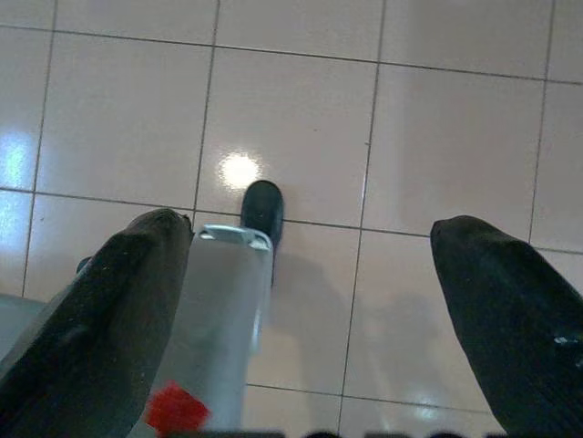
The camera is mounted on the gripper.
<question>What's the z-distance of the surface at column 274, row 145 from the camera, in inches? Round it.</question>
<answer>Approximately 24 in</answer>
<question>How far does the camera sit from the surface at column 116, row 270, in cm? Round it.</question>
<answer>Approximately 7 cm</answer>
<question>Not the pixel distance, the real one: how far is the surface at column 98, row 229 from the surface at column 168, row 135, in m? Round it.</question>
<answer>Approximately 0.20 m</answer>
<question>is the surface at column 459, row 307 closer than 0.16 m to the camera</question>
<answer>Yes</answer>
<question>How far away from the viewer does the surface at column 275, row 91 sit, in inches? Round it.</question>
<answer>Approximately 24 in</answer>
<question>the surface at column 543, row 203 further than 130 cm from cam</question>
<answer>No</answer>
